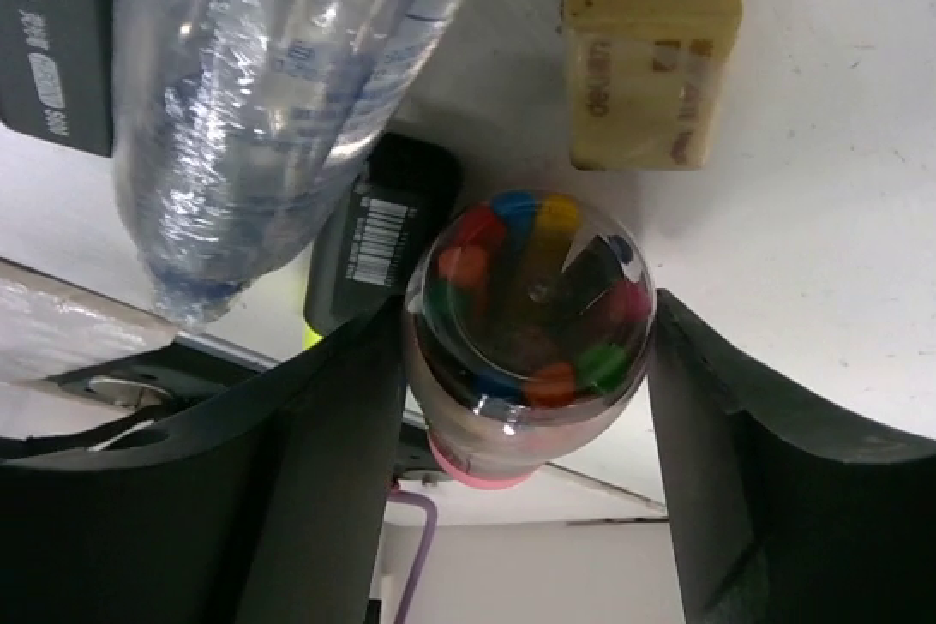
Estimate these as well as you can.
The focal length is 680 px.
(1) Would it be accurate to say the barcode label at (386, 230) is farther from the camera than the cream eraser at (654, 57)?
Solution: yes
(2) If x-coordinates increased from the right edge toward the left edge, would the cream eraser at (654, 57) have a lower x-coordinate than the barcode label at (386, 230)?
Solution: yes
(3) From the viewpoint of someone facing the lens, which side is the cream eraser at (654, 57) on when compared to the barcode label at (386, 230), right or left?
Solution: left
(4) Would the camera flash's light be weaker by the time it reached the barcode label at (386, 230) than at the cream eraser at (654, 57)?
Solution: yes
